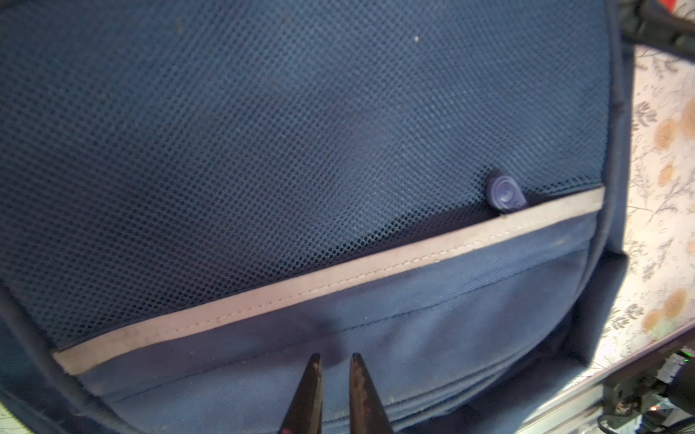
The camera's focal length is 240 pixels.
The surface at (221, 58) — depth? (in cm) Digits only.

6.4

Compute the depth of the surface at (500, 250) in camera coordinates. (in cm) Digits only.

9.3

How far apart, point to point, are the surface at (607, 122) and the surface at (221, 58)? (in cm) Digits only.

13.3

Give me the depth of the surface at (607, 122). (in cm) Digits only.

9.0

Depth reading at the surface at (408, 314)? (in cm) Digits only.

10.3

